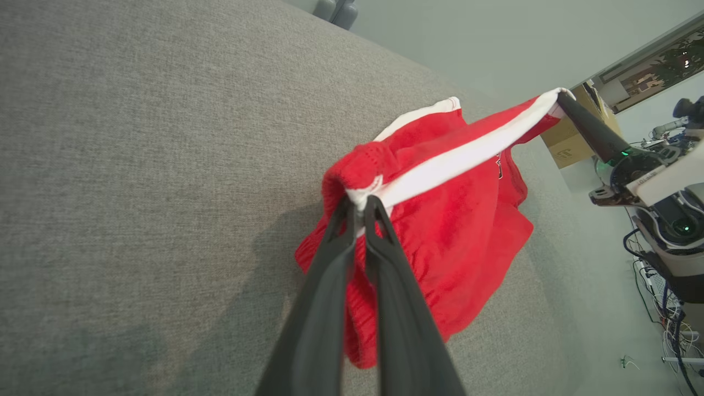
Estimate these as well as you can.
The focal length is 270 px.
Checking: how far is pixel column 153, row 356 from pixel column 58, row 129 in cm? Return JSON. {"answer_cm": 11.2}
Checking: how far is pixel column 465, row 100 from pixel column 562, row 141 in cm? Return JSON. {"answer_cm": 91.4}
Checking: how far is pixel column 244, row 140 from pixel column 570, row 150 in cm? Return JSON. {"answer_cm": 136.0}
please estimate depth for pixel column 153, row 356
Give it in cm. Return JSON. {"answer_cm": 11.0}
